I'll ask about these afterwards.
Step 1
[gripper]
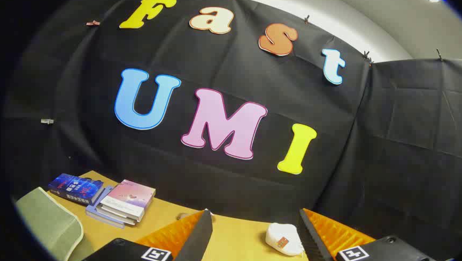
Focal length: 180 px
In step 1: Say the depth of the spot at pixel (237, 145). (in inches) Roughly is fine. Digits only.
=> 34
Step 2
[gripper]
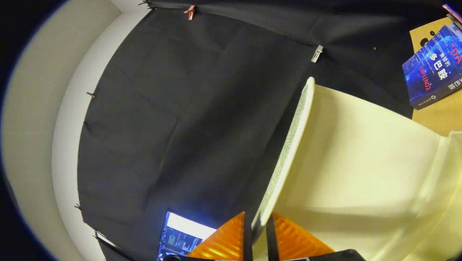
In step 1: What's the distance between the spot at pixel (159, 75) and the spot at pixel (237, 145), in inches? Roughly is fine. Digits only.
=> 23
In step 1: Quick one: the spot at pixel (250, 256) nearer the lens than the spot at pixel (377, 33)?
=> Yes
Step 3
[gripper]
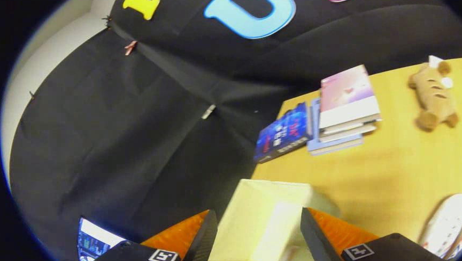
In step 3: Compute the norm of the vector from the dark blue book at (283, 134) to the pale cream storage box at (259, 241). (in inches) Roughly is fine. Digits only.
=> 16
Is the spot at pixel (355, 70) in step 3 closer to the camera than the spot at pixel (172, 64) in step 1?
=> Yes
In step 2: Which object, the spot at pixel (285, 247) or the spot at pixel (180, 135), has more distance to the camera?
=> spot at pixel (180, 135)
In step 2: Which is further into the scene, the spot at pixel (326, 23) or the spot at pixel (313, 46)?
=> spot at pixel (313, 46)
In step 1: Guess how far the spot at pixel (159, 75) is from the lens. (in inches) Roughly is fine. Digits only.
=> 32
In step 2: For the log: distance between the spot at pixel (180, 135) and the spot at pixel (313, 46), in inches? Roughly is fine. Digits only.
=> 31
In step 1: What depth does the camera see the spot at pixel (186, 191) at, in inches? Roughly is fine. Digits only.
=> 33
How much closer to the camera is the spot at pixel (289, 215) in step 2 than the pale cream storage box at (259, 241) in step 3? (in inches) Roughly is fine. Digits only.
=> 9
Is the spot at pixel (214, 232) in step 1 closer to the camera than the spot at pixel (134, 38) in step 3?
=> Yes
